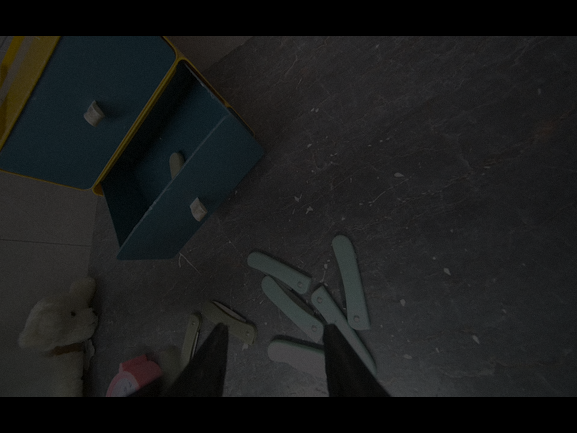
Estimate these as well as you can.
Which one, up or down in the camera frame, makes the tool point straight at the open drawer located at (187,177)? up
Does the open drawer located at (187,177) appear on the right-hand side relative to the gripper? No.
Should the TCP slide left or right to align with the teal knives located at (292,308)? right
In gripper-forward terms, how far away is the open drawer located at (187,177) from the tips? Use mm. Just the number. 126
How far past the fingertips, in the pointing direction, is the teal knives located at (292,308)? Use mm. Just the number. 118
